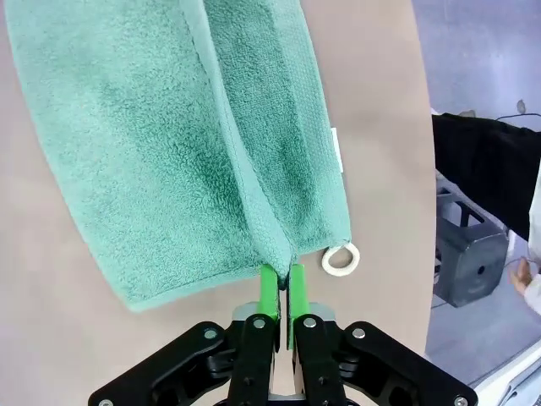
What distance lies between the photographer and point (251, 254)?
0.195 metres

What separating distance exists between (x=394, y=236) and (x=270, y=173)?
0.111 m

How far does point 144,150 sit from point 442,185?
1345 mm

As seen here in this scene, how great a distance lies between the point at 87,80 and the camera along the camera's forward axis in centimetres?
15.5

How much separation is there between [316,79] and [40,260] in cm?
24.3

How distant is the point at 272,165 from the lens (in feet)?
0.617

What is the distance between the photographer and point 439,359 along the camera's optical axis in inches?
62.88

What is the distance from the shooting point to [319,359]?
0.085 metres

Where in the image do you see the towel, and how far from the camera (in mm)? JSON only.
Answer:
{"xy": [169, 144], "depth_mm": 174}

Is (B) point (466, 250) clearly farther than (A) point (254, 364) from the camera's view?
Yes

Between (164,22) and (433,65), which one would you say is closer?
(164,22)

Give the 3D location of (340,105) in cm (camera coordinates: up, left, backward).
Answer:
(6.8, -4.5, -18.9)

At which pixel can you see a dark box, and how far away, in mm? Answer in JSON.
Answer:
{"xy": [473, 253], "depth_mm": 822}

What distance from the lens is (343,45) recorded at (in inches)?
6.97

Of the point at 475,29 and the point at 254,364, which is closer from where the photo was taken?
the point at 254,364

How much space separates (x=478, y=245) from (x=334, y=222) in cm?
87.7

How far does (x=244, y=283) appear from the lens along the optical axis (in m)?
0.219

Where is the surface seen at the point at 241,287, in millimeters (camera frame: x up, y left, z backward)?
(-57, 23, -220)

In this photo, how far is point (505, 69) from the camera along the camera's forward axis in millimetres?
1080
